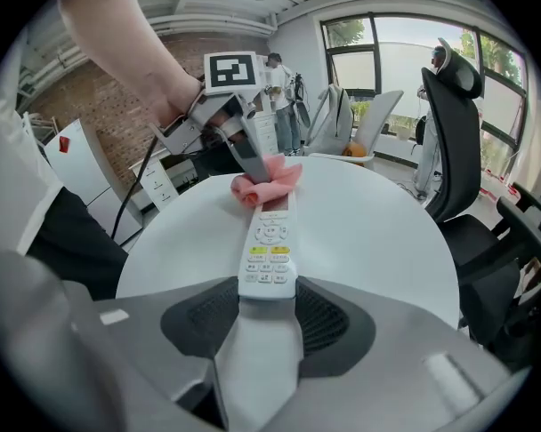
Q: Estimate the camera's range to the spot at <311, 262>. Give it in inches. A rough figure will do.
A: about 5 inches
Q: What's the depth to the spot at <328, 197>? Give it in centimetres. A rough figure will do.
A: about 20 centimetres
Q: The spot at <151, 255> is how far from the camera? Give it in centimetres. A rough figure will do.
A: about 17 centimetres
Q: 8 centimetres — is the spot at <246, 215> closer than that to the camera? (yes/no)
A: no
